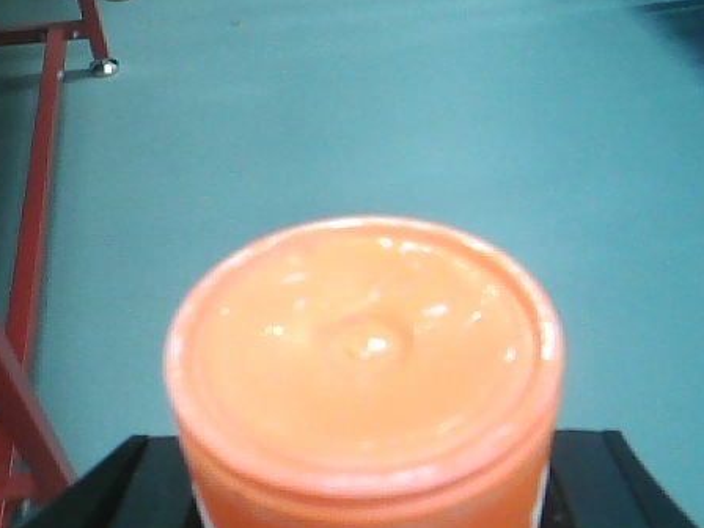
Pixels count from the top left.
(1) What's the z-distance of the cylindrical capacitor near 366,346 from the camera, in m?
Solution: 0.099 metres
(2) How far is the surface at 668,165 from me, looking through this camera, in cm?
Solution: 185.8 centimetres
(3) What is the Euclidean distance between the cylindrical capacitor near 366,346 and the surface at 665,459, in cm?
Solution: 137.4 centimetres
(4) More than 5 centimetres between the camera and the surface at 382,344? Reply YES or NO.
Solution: YES
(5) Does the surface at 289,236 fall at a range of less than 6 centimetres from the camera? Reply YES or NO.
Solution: NO
